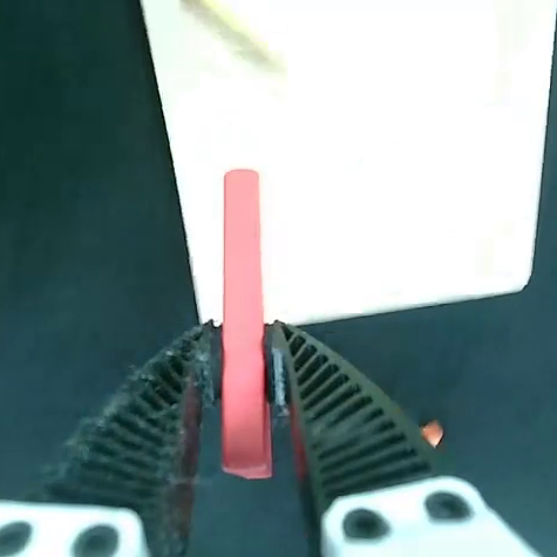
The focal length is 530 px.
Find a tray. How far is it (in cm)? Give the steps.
Position in the image: (406, 157)
Opposite edges: (172, 159), (542, 159)
Apparent span = 542 - 172 = 370 px
Physical span ≈ 13.0 cm
Distance from the camera = focal length × physical span / apparent span = 530 × 13.0 / 370 = 18.6 cm
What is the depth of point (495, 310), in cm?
21.6
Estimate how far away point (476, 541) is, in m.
0.07
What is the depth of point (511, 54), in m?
0.17
